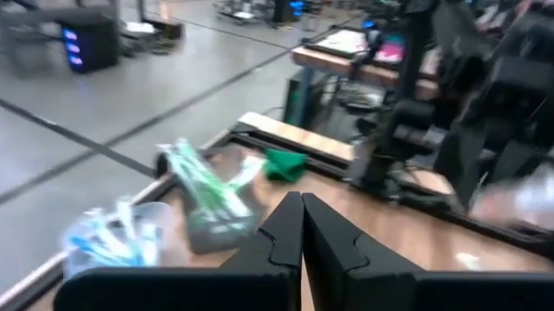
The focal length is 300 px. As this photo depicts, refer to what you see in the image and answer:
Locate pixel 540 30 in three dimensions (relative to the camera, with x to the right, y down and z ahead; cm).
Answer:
(24.6, -11.7, 28.3)

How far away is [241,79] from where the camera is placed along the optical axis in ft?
11.79

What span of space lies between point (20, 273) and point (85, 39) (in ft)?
8.16

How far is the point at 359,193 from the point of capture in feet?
2.25

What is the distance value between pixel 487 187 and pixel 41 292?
0.54 m

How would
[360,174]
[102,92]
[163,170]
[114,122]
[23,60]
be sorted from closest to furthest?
[163,170] < [360,174] < [114,122] < [102,92] < [23,60]

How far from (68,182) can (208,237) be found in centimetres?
168.7

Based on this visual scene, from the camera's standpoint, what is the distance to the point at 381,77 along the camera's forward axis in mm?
1532

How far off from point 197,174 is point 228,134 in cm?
25.7

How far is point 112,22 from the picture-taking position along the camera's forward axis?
3143mm

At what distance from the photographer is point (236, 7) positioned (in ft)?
18.45

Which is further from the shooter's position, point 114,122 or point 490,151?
point 114,122

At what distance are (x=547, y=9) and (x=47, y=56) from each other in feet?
13.69

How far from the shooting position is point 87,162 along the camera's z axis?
192.3cm

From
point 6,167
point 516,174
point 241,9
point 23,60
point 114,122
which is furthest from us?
point 241,9

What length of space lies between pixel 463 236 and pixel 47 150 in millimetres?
2338

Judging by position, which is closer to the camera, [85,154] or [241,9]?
[85,154]

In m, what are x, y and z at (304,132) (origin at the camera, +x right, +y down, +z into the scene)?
(0.080, -0.068, 0.892)

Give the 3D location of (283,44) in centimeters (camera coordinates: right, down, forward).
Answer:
(11.5, -187.0, 506.6)

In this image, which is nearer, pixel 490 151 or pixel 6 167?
pixel 490 151

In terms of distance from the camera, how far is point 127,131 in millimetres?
2311

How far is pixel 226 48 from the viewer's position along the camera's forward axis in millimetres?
4546

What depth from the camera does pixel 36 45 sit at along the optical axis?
3343mm
